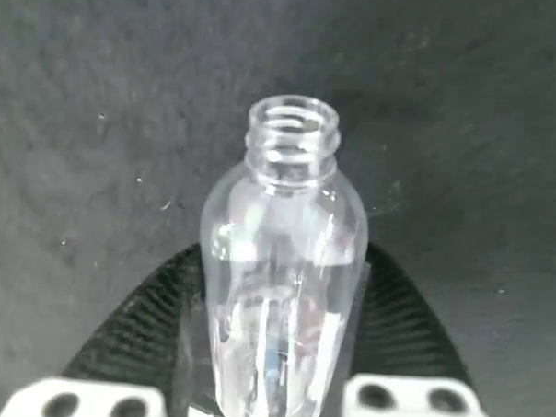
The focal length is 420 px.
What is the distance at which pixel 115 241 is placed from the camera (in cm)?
14.6

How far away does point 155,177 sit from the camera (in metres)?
0.12

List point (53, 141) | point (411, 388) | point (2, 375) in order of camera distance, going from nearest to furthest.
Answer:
point (411, 388) → point (53, 141) → point (2, 375)

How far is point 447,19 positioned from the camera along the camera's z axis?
8.7 cm

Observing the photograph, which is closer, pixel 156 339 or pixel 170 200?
pixel 156 339

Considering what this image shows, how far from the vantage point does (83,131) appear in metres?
0.12

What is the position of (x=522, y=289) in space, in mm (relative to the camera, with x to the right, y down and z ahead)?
(76, 25, 132)

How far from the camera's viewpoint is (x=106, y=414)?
2.87 inches

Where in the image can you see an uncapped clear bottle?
(287,219)

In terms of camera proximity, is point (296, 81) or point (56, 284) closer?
point (296, 81)

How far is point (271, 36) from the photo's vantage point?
0.309ft

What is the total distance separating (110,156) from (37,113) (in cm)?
2.3

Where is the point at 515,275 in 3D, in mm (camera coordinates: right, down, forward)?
(72, 20, 129)

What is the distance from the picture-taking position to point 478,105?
0.320 ft

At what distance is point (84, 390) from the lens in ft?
0.25

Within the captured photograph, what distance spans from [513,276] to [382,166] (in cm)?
5.7

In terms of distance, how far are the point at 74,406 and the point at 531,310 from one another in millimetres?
134

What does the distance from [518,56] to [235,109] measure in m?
0.07
